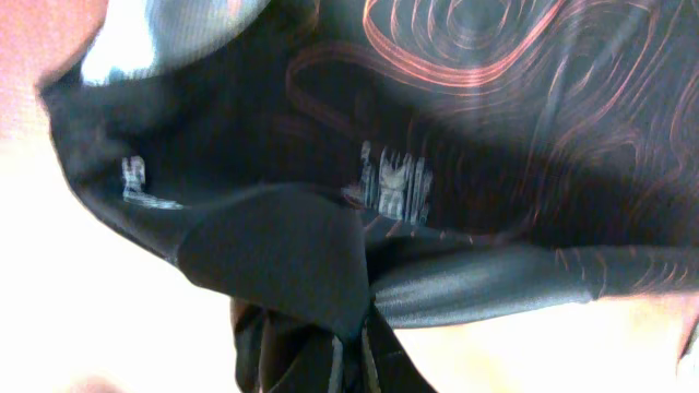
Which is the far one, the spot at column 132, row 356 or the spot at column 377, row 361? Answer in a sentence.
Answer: Of the spot at column 132, row 356 and the spot at column 377, row 361, the more distant from the viewpoint is the spot at column 132, row 356.
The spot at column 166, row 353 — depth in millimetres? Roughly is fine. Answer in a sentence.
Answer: The depth of the spot at column 166, row 353 is 207 millimeters.
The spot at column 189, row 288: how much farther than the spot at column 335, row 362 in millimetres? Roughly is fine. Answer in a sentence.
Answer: The difference in camera distance, the spot at column 189, row 288 minus the spot at column 335, row 362, is 139 millimeters.
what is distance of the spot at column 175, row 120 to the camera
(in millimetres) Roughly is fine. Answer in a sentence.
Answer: The spot at column 175, row 120 has a depth from the camera of 180 millimeters.
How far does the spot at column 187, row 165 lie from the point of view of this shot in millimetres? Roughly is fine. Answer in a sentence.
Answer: From the look of it, the spot at column 187, row 165 is 189 millimeters from the camera.
